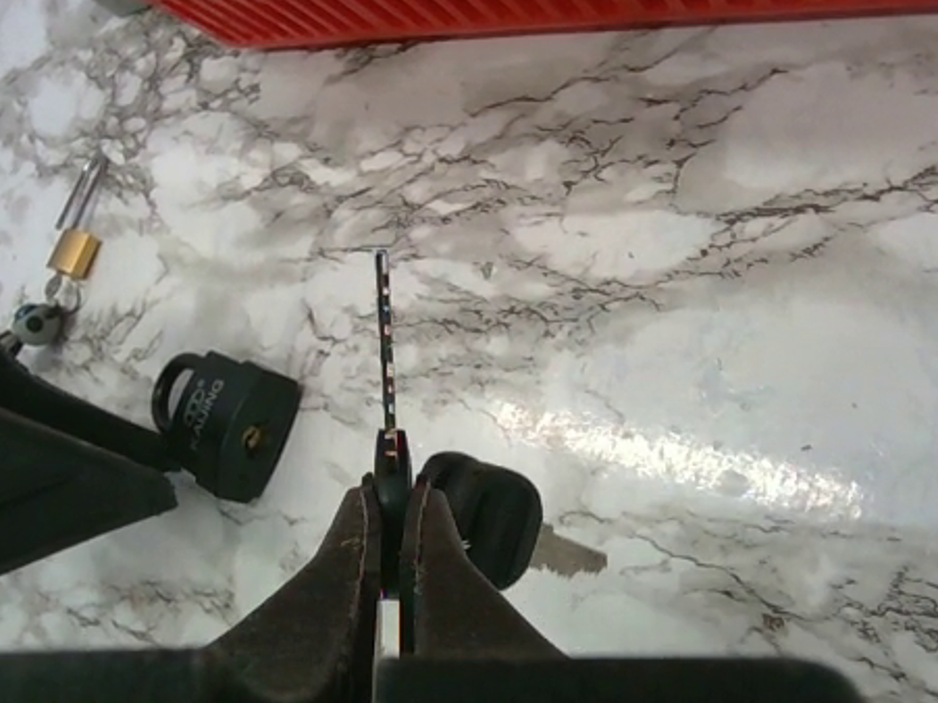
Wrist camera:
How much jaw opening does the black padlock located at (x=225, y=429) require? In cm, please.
about 5.1 centimeters
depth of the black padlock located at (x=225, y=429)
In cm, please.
about 33.0 centimeters
